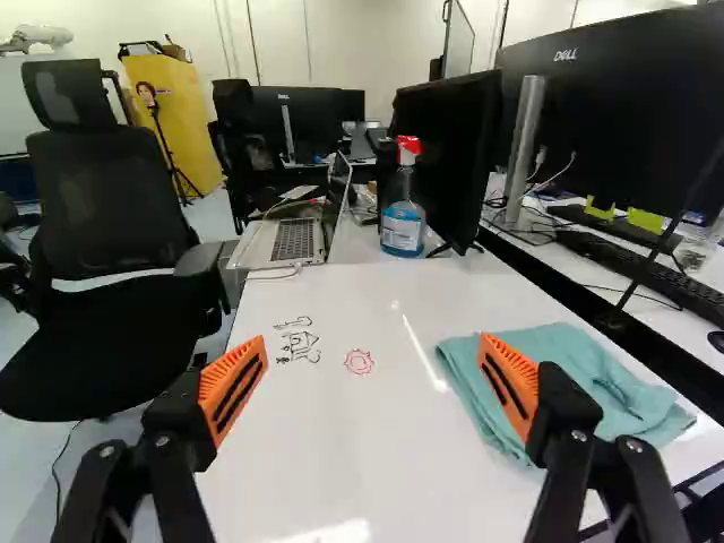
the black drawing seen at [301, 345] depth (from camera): 41.8 centimetres
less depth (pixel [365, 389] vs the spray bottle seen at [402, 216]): Pixel [365, 389]
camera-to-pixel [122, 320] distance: 72.9 centimetres
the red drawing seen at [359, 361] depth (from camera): 39.3 centimetres
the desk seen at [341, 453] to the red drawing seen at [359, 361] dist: 12.7 centimetres
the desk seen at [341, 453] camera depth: 28.5 centimetres
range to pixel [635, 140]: 54.2 centimetres
